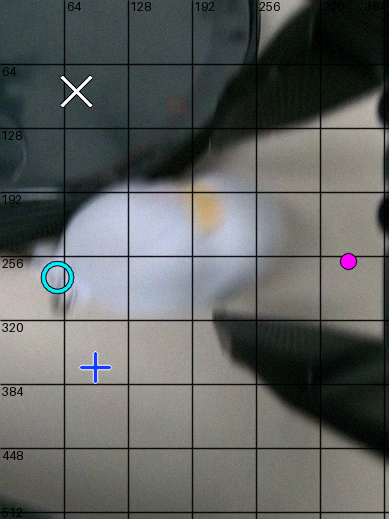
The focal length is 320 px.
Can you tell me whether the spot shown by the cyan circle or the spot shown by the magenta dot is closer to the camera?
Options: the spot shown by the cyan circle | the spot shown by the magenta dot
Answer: the spot shown by the cyan circle
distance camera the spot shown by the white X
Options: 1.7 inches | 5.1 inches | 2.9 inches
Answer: 5.1 inches
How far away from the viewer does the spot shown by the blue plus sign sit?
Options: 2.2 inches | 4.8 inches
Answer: 4.8 inches
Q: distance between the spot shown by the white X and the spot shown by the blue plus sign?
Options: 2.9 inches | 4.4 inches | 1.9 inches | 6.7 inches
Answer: 4.4 inches
